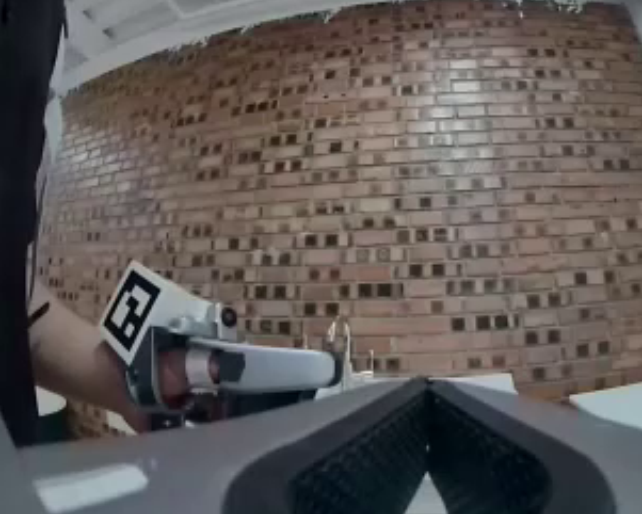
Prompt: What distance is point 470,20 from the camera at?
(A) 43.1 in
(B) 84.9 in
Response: A

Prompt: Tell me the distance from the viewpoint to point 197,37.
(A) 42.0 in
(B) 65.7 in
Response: B

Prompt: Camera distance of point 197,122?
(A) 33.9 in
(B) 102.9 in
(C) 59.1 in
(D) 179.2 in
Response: C

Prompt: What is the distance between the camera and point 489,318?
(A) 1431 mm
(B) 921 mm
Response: B

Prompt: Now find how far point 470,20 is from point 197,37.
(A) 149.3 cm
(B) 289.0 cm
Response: A

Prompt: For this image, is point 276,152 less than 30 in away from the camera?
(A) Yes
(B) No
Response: B

